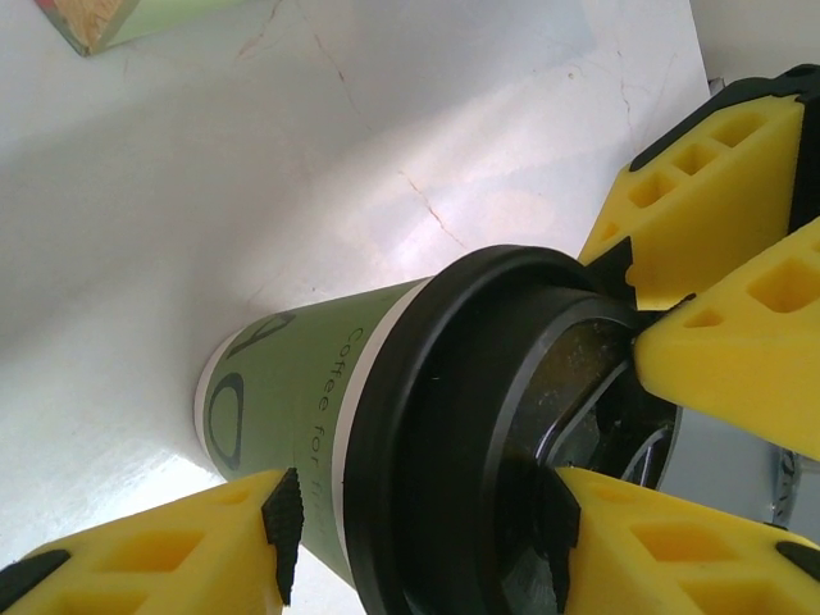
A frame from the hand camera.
Lining the jaws up with the glossy round black lid located at (x=449, y=436) requires a translation of 5 mm to the right and 17 mm up.
